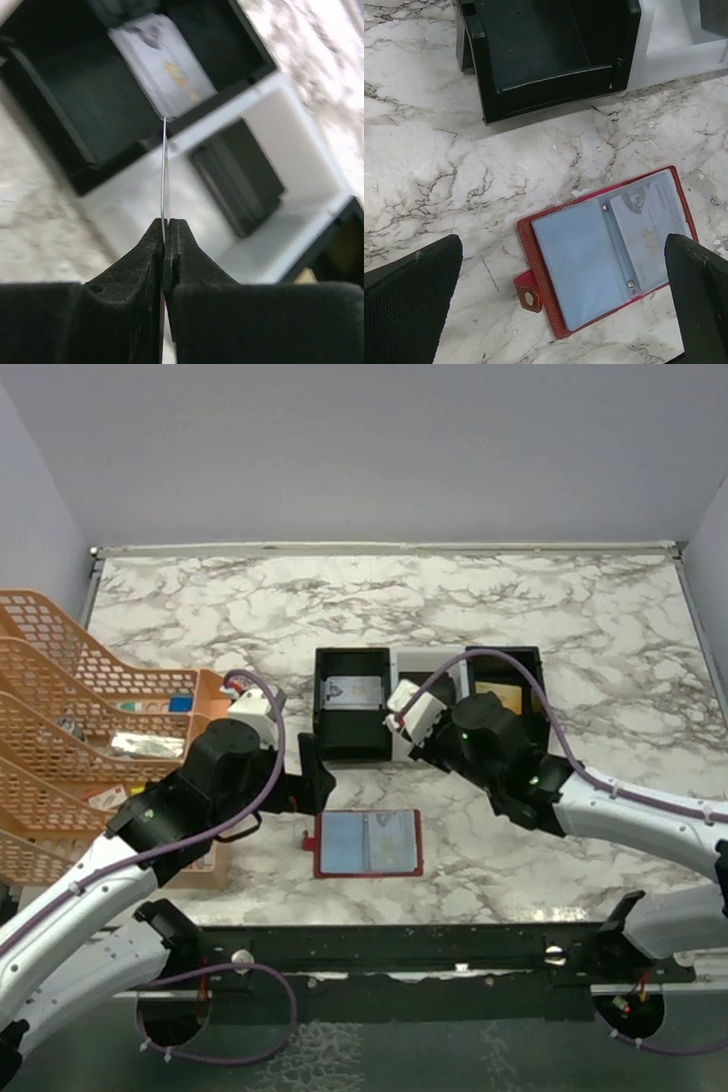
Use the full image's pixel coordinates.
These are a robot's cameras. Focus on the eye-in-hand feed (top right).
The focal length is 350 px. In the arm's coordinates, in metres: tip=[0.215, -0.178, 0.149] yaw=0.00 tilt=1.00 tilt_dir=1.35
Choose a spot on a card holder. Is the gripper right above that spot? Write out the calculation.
Card holder: pixel (590, 258)
Where the gripper would land: (510, 235)
Error right in the picture: about 0.065 m
Error up in the picture: about -0.019 m
Picture right, in the arm's axes = (cos(yaw), sin(yaw)) = (cos(0.00), sin(0.00)) = (1.000, 0.000)
Picture up, in the arm's axes = (-sin(yaw), cos(yaw)) = (0.000, 1.000)
Move = error right * picture right + error up * picture up = 0.065 * (1.000, 0.000) + (-0.019) * (0.000, 1.000) = (0.065, -0.019) m
Goal = tip + move = (0.215, -0.178) + (0.065, -0.019) = (0.280, -0.197) m
Distance to move = sqrt(0.065^2 + (-0.019)^2) = 0.068 m
Lined up (within 0.02 m)? 0.068 >= 0.02, so no
